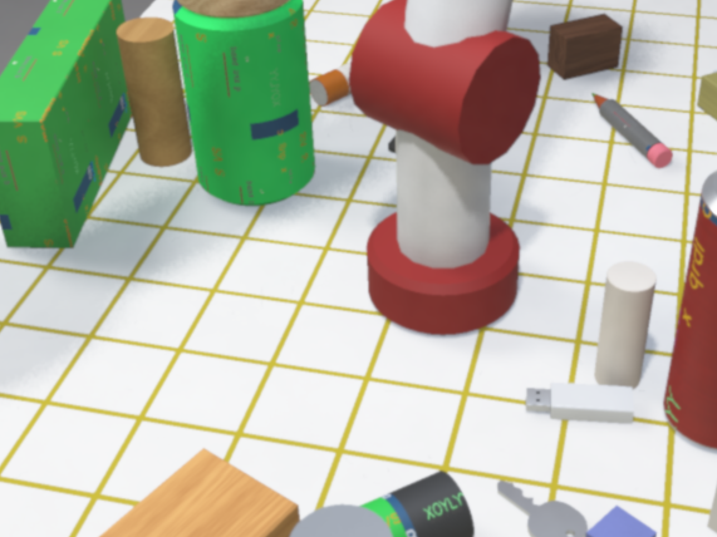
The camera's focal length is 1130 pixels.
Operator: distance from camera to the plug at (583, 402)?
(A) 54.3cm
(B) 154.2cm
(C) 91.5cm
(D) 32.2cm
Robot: A
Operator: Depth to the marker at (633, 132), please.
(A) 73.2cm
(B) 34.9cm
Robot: A
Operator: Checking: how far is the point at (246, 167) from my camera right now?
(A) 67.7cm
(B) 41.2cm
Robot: A
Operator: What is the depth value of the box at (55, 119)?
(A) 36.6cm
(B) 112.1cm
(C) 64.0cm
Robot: C
